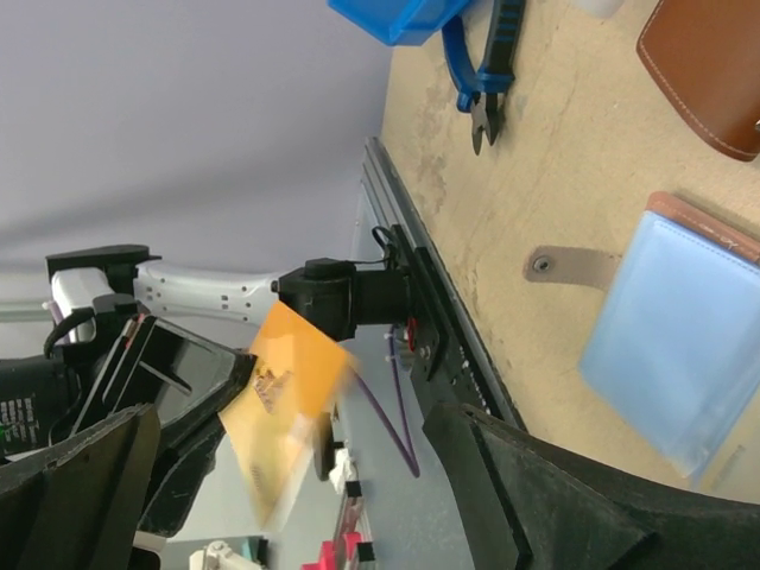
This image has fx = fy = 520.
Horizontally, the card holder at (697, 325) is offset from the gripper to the right.
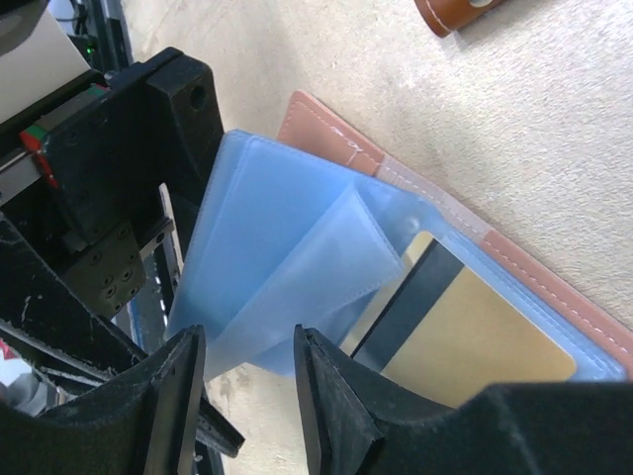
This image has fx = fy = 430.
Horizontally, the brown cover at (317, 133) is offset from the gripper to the right.
